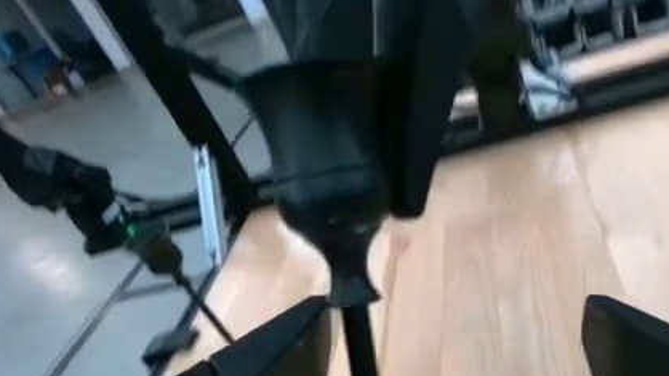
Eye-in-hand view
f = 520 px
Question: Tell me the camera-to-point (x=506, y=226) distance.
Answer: Looks like 47.8 cm.

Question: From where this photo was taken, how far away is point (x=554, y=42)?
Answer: That's 217.5 cm.

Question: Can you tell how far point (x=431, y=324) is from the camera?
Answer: 41.4 cm or so.

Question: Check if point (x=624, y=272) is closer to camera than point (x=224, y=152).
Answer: yes

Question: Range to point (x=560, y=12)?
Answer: It's 209.2 cm away.

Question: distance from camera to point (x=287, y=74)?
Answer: Close to 9.4 cm.

